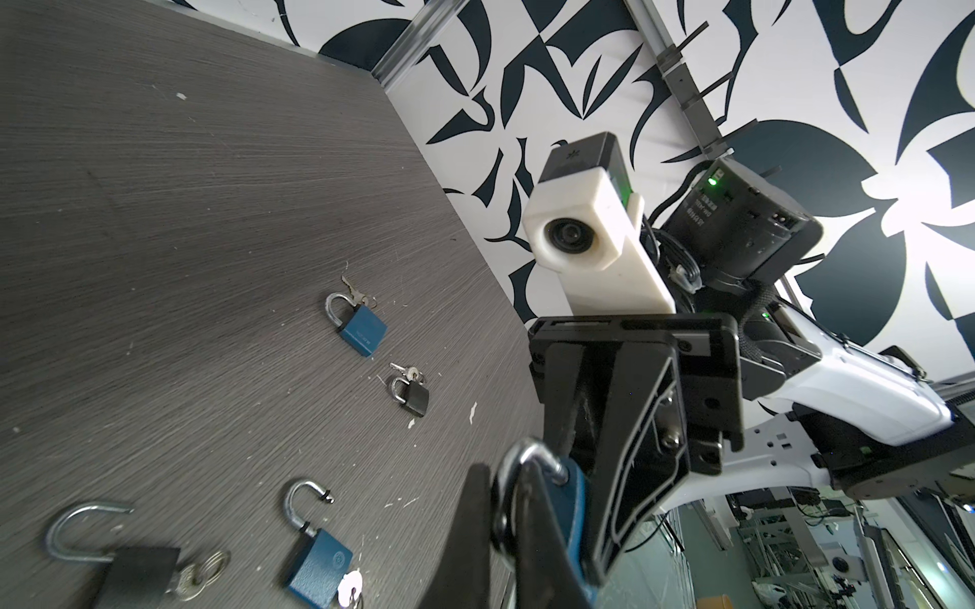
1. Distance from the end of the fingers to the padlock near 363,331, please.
About 0.313 m from the padlock near 363,331.
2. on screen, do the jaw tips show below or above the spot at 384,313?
The jaw tips appear below the spot at 384,313 in the shot.
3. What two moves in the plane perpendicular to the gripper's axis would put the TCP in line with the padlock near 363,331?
The gripper should go 0.144 m to the left and 0.115 m down.
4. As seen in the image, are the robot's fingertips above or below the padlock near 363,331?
The robot's fingertips appear below the padlock near 363,331 in the image.
